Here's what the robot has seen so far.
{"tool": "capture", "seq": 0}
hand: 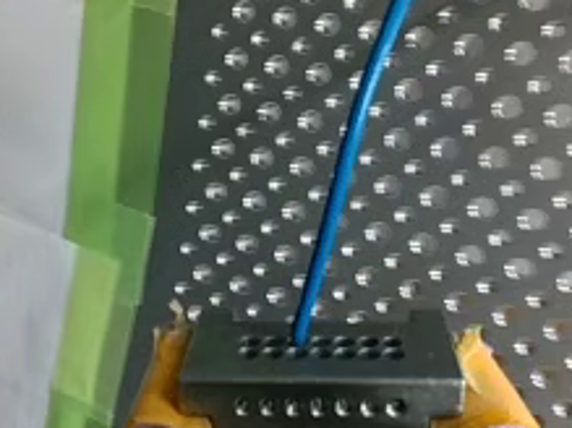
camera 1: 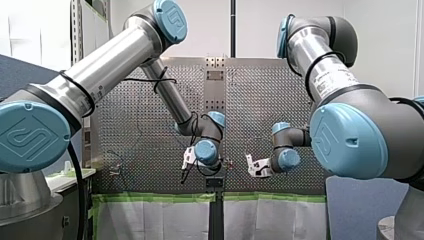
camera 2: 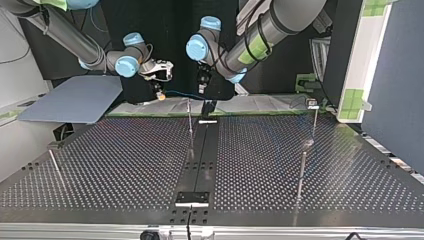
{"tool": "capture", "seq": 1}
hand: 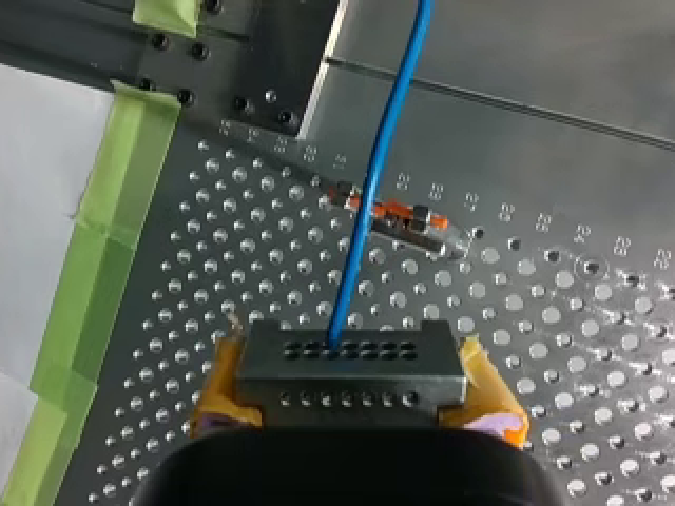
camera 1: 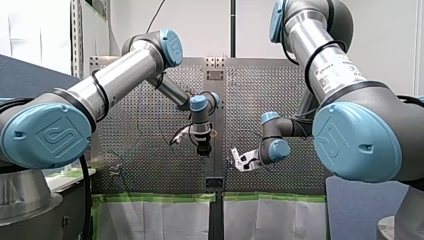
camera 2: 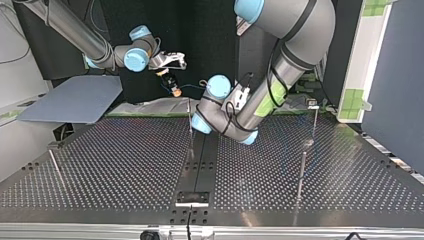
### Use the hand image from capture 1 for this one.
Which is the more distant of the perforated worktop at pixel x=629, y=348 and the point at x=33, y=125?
The point at x=33, y=125

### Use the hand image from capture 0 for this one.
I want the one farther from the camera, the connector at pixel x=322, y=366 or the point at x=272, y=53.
The point at x=272, y=53

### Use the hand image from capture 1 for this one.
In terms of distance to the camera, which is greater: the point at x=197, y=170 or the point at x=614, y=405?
The point at x=197, y=170

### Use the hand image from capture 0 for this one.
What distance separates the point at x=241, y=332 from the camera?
131 millimetres

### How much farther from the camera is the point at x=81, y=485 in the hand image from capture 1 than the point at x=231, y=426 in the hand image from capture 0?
296 millimetres

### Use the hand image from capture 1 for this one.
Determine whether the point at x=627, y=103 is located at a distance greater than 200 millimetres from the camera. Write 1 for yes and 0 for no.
1

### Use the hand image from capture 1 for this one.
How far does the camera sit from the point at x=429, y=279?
355 millimetres

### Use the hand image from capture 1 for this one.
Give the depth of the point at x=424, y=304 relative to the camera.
355 millimetres

